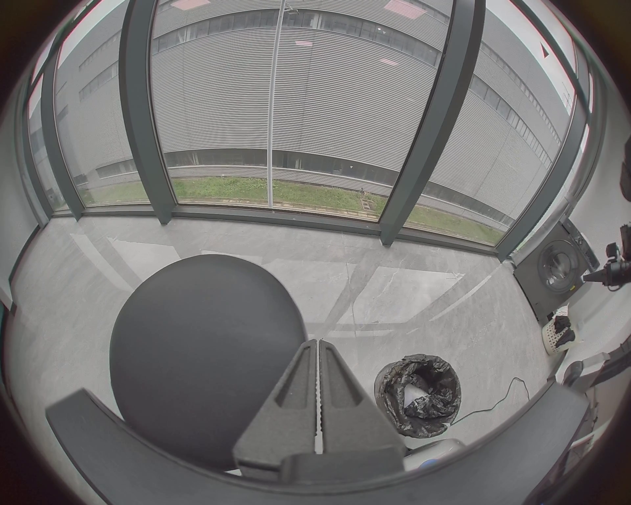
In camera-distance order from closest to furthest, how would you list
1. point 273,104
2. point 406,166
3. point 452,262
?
point 273,104 → point 406,166 → point 452,262

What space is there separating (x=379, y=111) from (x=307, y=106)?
330mm

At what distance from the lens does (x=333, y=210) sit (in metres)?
1.062

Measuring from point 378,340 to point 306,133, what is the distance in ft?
3.251

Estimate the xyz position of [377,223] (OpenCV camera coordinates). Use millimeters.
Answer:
(417, -209, 1118)

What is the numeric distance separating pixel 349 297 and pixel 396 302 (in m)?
0.247

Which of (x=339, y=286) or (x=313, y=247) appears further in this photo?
(x=313, y=247)

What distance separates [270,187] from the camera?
929 mm

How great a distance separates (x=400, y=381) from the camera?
1.142 feet

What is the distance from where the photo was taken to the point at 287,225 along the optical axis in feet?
3.399

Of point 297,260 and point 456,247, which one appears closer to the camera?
point 297,260

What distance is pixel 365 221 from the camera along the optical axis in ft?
3.657

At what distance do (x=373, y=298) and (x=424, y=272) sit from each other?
437 mm

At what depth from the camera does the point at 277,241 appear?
37.11 inches

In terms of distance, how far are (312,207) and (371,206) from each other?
1.229 ft

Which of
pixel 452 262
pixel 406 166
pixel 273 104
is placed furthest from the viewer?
pixel 452 262

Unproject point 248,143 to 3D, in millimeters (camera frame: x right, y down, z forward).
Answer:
(-346, -561, 731)

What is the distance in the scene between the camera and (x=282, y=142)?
73.8 cm

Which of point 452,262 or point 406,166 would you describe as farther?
point 452,262

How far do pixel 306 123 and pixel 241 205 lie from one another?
62.9cm

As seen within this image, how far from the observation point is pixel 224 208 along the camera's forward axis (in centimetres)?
99.3

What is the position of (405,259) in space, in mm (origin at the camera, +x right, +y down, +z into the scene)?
(560, 32, 997)

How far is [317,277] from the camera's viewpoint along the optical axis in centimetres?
81.7
